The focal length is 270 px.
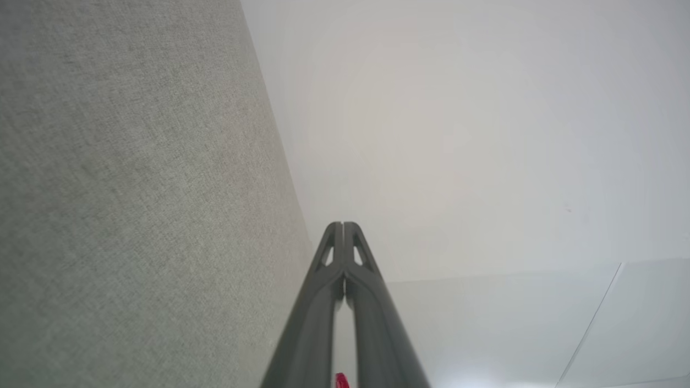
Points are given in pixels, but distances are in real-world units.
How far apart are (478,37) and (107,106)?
0.495 metres

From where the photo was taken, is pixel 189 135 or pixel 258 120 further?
pixel 258 120

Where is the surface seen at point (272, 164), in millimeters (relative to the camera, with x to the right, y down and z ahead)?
(-95, -40, 348)

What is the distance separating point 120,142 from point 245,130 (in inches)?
5.87

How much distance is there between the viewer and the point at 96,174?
0.431 ft

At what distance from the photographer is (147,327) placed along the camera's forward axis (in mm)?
156

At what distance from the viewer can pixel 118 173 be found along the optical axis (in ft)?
0.467

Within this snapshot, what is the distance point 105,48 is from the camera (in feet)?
0.449

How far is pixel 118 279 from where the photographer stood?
0.140m

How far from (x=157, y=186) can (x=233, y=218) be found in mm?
85

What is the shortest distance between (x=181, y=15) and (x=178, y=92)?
0.223 ft

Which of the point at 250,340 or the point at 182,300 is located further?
the point at 250,340

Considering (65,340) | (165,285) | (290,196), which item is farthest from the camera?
(290,196)

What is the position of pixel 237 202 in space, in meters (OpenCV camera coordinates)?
(-0.102, 0.007, 0.254)

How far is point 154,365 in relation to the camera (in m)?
0.159

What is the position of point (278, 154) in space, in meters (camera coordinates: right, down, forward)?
(-0.097, -0.057, 0.382)

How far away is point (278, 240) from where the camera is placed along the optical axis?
1.137 feet

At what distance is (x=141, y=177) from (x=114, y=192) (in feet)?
0.060

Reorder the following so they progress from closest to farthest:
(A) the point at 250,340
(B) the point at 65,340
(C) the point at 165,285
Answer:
(B) the point at 65,340
(C) the point at 165,285
(A) the point at 250,340

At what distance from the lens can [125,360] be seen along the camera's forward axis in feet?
0.468

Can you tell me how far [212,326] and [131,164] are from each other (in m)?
0.135

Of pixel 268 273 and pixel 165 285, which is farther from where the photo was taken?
pixel 268 273

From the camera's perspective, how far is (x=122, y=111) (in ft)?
0.479
